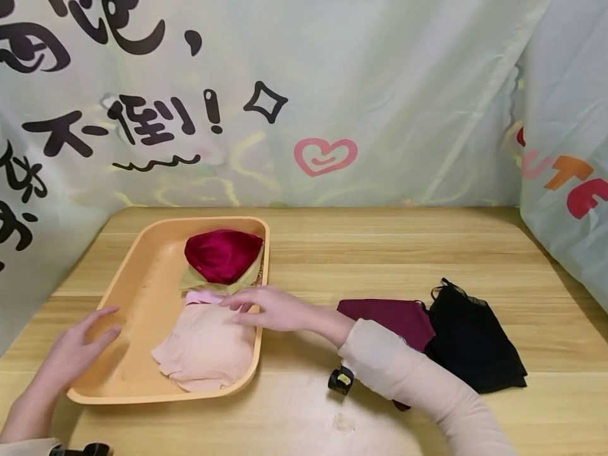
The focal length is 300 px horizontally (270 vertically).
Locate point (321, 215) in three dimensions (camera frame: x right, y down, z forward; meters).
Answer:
(0.042, -0.034, 0.708)

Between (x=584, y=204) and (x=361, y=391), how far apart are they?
1.678ft

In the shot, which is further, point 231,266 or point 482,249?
point 482,249

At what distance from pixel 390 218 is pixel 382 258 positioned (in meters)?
0.142

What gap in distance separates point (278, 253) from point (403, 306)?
26.7cm

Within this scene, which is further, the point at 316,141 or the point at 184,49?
the point at 316,141

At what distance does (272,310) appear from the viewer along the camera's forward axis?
37.9 cm

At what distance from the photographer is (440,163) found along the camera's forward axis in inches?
23.28

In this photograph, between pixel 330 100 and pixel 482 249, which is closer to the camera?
pixel 330 100

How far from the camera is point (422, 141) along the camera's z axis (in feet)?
1.789

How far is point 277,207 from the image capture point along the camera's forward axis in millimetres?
736

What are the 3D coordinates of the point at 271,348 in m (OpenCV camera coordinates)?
(-0.051, 0.214, 0.478)

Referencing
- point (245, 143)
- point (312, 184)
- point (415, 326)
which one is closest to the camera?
point (415, 326)

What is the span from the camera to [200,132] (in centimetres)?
52.8

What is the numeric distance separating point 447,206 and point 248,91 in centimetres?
53.1

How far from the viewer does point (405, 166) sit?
603 millimetres

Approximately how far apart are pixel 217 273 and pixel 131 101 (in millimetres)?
334

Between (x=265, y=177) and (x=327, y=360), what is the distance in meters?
0.406

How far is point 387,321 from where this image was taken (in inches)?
18.12

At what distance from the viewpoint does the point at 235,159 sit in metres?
0.590

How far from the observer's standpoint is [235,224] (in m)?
0.620

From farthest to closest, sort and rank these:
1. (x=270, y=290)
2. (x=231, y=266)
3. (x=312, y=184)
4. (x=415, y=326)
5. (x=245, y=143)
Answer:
(x=312, y=184)
(x=245, y=143)
(x=231, y=266)
(x=415, y=326)
(x=270, y=290)

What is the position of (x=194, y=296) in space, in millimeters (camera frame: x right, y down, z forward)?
(-191, 133, 530)
